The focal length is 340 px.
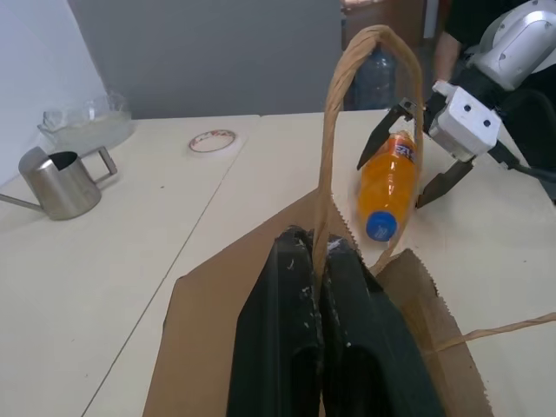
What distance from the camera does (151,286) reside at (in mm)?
362

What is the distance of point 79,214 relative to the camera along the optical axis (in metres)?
0.490

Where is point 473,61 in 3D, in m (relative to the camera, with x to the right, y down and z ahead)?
(0.173, -0.135, 0.310)

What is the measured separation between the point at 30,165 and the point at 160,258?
221 mm

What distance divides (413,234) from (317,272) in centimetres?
31.9

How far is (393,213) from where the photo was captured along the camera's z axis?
0.336 metres

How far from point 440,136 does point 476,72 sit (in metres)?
0.079

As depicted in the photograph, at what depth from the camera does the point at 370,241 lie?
36.2cm

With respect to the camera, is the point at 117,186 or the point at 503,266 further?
the point at 117,186

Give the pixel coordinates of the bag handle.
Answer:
(328, 130)

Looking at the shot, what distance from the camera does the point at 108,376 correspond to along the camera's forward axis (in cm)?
28.7

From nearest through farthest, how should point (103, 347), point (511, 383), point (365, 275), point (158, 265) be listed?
point (365, 275)
point (511, 383)
point (103, 347)
point (158, 265)

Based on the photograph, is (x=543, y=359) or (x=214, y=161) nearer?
(x=543, y=359)

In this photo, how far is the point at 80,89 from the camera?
2.488 ft

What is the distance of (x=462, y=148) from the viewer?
273 mm

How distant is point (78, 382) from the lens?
287 millimetres

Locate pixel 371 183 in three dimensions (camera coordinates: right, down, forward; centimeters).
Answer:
(9.5, -2.9, 36.3)

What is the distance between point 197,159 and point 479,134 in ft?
1.406
